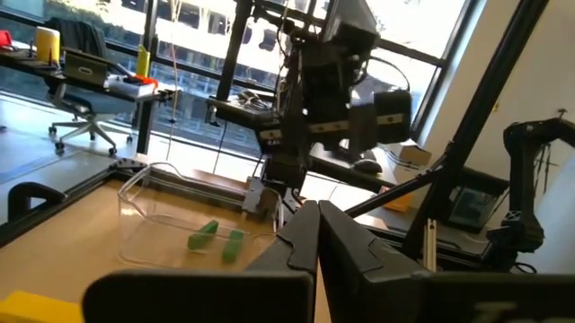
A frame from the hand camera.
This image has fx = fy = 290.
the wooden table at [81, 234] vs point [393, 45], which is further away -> point [393, 45]
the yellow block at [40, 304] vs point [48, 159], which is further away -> point [48, 159]
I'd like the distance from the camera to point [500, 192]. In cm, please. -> 329.8 centimeters
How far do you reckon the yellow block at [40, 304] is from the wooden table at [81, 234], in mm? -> 157 millimeters
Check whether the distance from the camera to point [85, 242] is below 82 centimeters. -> yes
